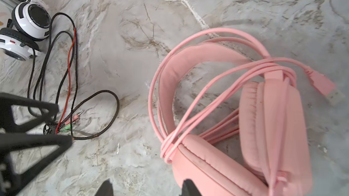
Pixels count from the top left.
Q: The gripper must shift which way to line up with the USB plug at column 327, row 88, left or right?
A: right
Q: Suppose you drive the end effector forward by 7 cm. Would you still come up short of the USB plug at column 327, row 88? Answer yes or no.
A: yes
